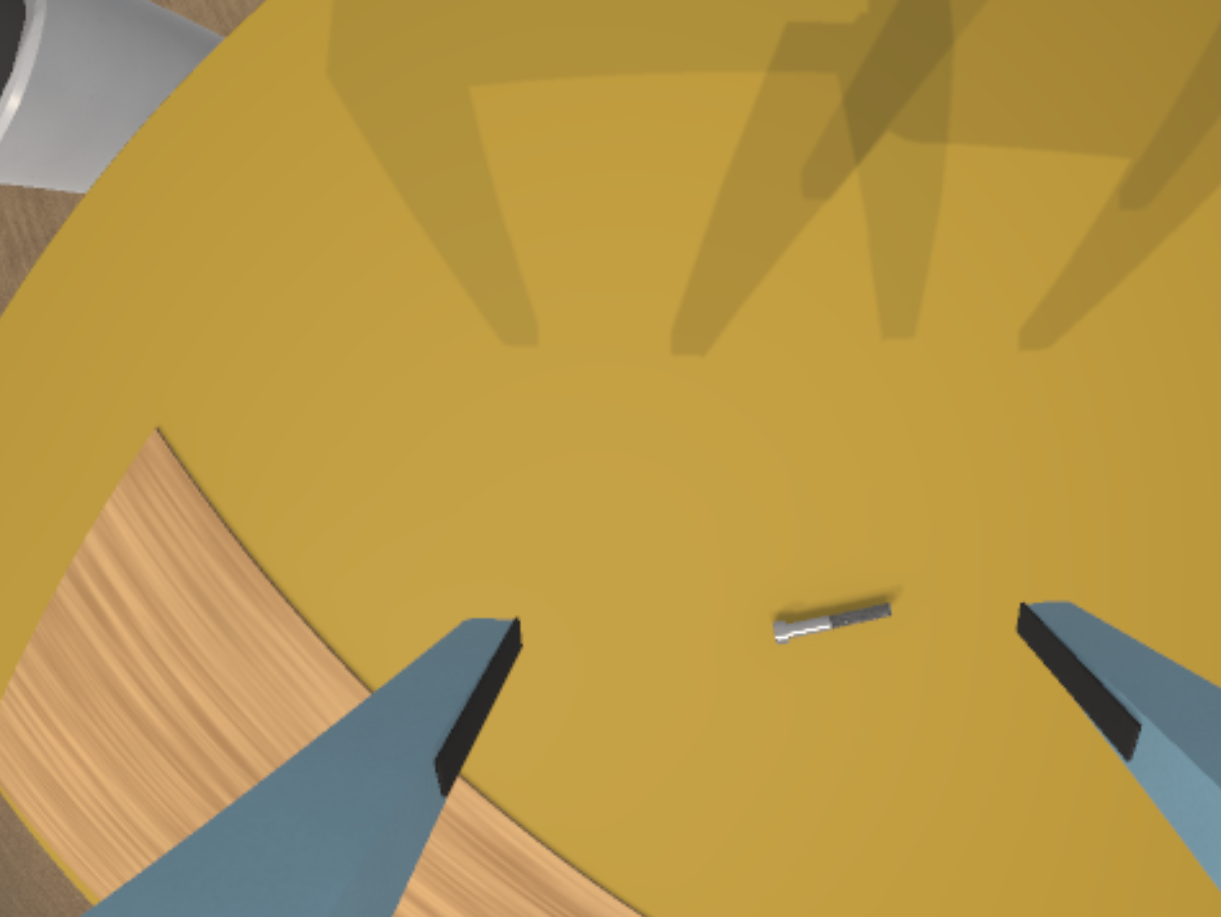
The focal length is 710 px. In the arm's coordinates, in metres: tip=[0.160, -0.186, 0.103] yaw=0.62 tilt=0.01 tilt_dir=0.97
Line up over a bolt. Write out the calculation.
Bolt: at (828, 622)
Going straight down, the gripper lands at: (745, 495)
Gap right in the image: about 0.021 m
Gap up in the image: about -0.034 m
Image right, in the arm's axes = (cos(yaw), sin(yaw)) = (cos(0.62), sin(0.62)) = (0.814, 0.581)
Image up, in the arm's axes = (-sin(yaw), cos(yaw)) = (-0.581, 0.814)
Move = gap right * image right + gap up * image up = 0.021 * (0.814, 0.581) + (-0.034) * (-0.581, 0.814) = (0.037, -0.015) m
New position = tip + move = (0.160, -0.186) + (0.037, -0.015) = (0.197, -0.201) m
Length of the move = sqrt(0.037^2 + (-0.015)^2) = 0.040 m
Lined up already (within 0.02 m)? 0.040 >= 0.02, so no
